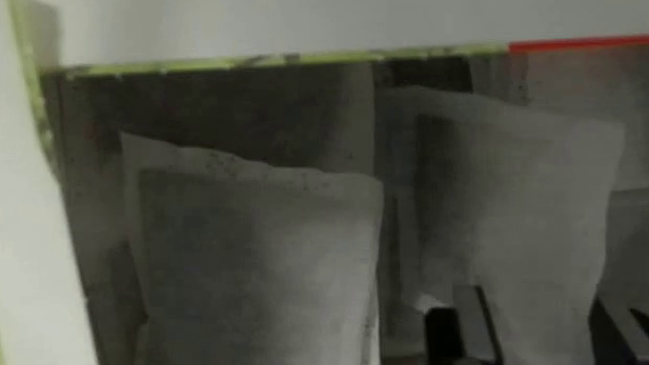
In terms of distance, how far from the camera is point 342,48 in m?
0.116

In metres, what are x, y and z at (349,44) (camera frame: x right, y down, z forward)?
(0.004, -0.020, 0.116)

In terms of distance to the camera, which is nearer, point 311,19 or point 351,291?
point 311,19

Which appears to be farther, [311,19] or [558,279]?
[558,279]

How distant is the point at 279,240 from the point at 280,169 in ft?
0.073

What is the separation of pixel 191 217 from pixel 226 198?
0.012m

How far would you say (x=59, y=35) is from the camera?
0.114 metres

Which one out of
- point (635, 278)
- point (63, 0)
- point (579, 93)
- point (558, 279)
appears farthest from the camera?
point (635, 278)

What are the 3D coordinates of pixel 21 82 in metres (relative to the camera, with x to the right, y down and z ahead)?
(-0.041, -0.013, 0.114)

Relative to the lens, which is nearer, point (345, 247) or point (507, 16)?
point (507, 16)

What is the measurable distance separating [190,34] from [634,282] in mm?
147

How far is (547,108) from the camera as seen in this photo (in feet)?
0.591

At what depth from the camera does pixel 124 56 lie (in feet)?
0.378

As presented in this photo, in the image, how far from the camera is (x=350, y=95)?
0.177m

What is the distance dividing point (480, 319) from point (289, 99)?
0.224 feet

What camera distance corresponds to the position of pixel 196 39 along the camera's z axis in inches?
4.53

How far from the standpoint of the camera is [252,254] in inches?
7.60

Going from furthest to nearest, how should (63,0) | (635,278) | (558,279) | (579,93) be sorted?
(635,278) > (579,93) > (558,279) > (63,0)

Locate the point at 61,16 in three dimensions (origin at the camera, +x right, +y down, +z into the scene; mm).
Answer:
(-36, -23, 113)

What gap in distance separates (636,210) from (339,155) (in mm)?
82

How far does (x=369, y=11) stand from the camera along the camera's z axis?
11.5cm

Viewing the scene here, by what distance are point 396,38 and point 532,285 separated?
0.238 feet

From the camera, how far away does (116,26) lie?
114 millimetres
